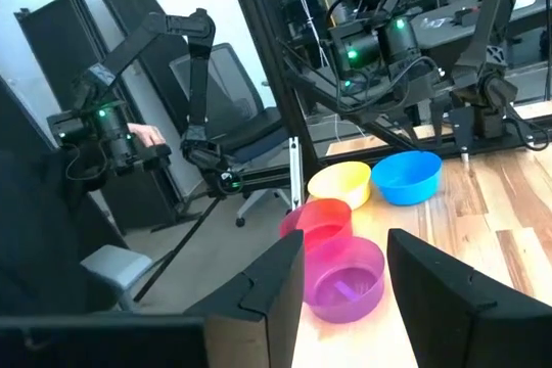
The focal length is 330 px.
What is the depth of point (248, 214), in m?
2.61
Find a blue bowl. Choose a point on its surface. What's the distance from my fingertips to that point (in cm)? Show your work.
Where the fingertips would meet: at (351, 242), depth ≈ 10.9 cm
Blue bowl: at (407, 173), depth ≈ 61.8 cm
Ahead = object depth - fingertip depth = 61.8 - 10.9 = 50.9 cm
Right of the fingertips ≈ 15.4 cm
Down from the fingertips ≈ -4.1 cm
Distance = sqrt(ahead^2 + right^2 + down^2) = sqrt(50.9^2 + 15.4^2 + (-4.1)^2) = 53.3 cm
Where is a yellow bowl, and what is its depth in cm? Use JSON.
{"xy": [340, 182], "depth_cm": 64.4}
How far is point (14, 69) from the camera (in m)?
2.18
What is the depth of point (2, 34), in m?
2.16
